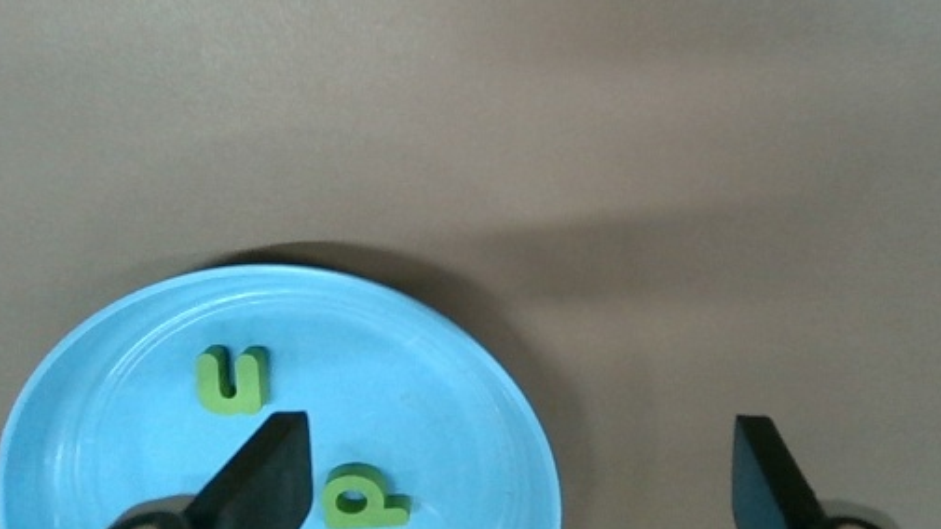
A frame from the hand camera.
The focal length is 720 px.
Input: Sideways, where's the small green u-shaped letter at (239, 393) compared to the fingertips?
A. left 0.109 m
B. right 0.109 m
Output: A. left 0.109 m
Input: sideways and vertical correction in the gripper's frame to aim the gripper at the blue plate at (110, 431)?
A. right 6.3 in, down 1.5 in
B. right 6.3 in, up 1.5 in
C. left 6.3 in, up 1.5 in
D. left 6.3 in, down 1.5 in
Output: D. left 6.3 in, down 1.5 in
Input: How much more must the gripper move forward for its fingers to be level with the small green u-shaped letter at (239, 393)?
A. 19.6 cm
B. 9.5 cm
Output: B. 9.5 cm
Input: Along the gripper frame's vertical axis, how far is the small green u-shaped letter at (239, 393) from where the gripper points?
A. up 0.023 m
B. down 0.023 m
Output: B. down 0.023 m
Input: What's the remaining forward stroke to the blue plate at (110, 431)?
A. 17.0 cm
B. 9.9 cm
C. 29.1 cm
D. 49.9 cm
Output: B. 9.9 cm
